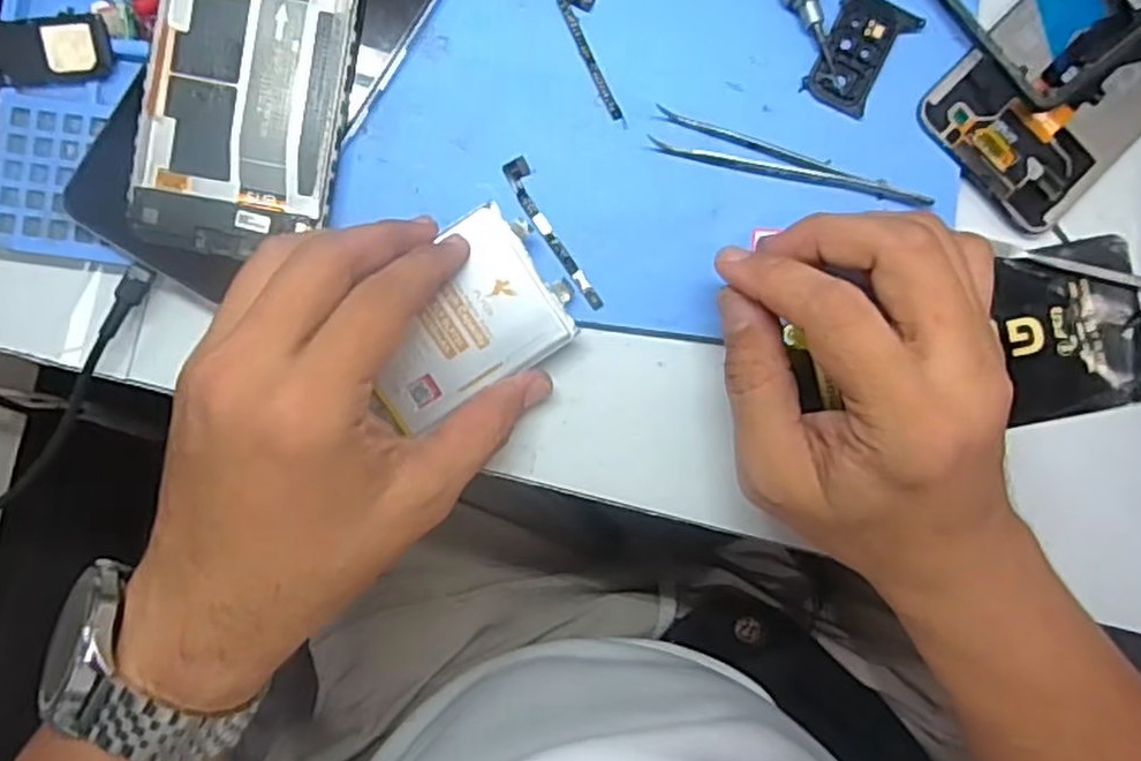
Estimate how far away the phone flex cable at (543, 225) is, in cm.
31.0
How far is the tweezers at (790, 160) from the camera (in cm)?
30.9
